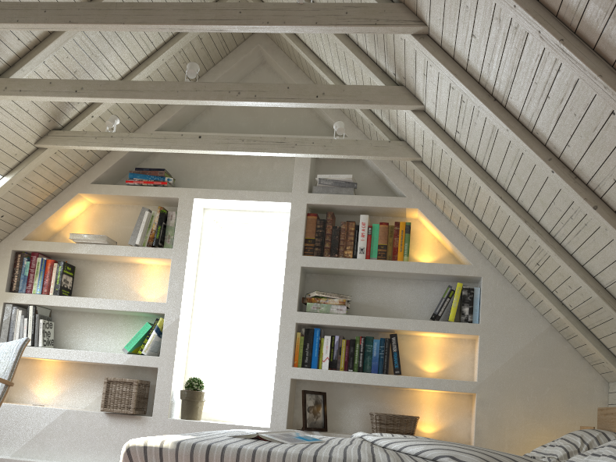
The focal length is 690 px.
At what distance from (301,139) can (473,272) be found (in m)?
1.22

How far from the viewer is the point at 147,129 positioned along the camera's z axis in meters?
4.39

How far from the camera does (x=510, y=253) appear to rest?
337 cm

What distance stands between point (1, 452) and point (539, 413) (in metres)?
3.10

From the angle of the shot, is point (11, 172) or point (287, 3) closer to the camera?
point (287, 3)

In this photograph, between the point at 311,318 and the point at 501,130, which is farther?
the point at 311,318

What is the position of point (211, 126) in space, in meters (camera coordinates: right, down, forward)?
(-0.63, -0.67, 4.56)

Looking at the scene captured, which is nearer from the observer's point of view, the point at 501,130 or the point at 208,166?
the point at 501,130

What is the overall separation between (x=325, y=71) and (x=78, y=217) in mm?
1917

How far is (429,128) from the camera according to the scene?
2.97m

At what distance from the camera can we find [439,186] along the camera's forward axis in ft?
11.5

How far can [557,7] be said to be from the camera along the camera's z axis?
169 centimetres

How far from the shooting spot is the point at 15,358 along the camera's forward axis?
3050 millimetres

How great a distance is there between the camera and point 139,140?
12.4ft

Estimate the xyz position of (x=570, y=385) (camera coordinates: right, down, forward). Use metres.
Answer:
(1.42, 0.84, 3.62)

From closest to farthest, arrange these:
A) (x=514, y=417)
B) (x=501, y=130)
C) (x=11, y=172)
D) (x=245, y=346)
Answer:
(x=501, y=130)
(x=514, y=417)
(x=11, y=172)
(x=245, y=346)

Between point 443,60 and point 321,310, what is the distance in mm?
1911

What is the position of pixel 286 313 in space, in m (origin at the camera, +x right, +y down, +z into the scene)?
(-0.12, 0.48, 3.95)

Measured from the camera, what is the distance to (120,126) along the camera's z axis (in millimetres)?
4261

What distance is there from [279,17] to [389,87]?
700 mm

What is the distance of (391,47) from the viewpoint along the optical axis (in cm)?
279

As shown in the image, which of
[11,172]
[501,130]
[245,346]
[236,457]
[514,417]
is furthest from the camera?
[245,346]

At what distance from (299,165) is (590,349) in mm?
1937
